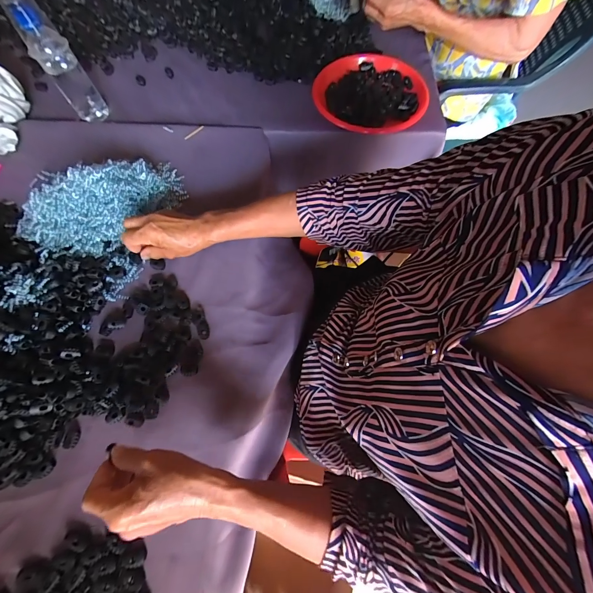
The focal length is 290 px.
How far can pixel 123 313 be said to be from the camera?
0.42m

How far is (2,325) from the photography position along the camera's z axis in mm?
370

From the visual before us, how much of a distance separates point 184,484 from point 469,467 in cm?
23.3

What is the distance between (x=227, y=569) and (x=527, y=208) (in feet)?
1.55

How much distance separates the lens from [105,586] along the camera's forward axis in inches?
12.24

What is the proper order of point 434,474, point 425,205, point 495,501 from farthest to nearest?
point 425,205, point 434,474, point 495,501

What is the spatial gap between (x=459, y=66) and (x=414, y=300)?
2.292 feet

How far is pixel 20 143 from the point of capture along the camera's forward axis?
1.771ft

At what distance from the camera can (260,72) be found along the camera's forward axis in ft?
2.07

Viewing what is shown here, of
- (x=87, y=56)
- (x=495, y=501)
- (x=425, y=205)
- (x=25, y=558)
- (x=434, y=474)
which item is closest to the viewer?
(x=495, y=501)

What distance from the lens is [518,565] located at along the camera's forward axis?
15.9 cm

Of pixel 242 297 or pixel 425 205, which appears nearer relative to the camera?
pixel 425 205

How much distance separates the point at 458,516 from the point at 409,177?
0.30 meters

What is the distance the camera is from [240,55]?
2.108 feet

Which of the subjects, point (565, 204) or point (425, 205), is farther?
point (425, 205)

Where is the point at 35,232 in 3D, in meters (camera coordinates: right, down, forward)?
(-0.397, -0.098, 0.435)

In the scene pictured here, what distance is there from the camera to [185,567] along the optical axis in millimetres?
325

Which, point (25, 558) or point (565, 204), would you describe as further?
point (25, 558)

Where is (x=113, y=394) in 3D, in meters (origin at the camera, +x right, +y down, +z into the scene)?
(-0.240, 0.128, 0.374)

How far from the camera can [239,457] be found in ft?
1.25

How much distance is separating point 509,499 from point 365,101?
2.246 feet

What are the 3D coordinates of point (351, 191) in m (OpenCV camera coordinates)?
(0.071, -0.136, 0.370)

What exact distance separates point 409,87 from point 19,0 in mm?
686
